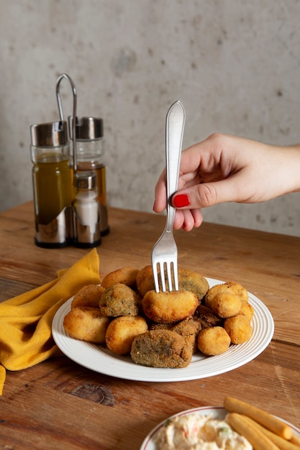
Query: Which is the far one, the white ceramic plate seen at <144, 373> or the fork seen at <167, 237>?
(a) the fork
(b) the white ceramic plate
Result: a
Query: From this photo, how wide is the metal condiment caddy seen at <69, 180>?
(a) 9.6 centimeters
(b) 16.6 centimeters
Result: a
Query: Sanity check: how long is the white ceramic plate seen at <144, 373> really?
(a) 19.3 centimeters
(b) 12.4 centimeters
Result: a
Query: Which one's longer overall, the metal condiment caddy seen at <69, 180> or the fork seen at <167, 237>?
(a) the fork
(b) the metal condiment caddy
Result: b
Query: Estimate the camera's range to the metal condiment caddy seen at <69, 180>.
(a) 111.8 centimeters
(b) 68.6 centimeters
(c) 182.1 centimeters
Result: a
